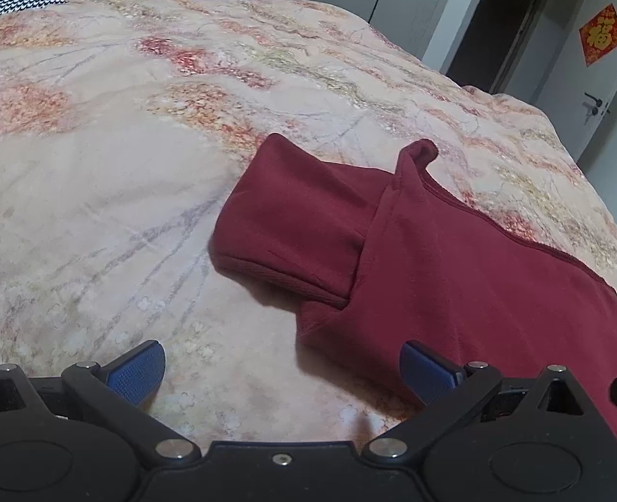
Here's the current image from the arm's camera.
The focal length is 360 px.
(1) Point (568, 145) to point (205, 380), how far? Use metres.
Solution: 2.565
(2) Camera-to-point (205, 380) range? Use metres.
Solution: 0.151
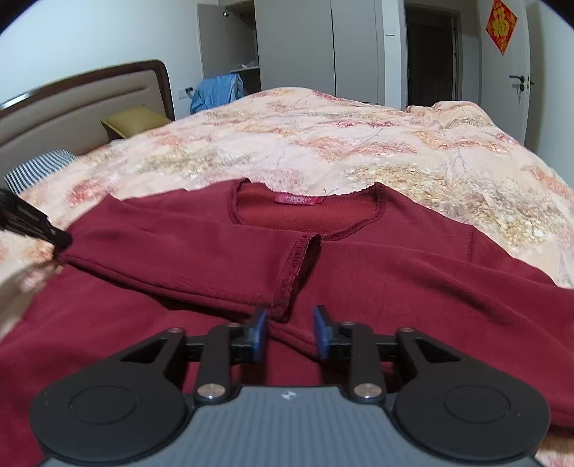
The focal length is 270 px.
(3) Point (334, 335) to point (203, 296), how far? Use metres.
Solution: 0.119
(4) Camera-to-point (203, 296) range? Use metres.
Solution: 0.185
